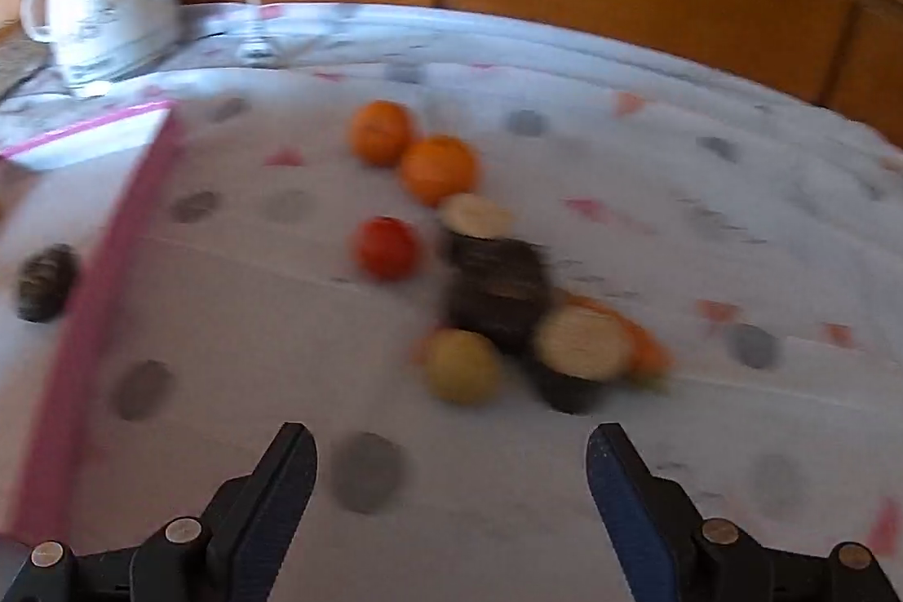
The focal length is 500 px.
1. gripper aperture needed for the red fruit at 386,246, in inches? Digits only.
1.2
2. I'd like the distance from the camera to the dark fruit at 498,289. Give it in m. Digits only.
0.197
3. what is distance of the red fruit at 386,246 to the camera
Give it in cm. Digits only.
21.6
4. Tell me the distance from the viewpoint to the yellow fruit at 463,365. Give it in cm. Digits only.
17.8
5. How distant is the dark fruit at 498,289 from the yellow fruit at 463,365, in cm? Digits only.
3.6
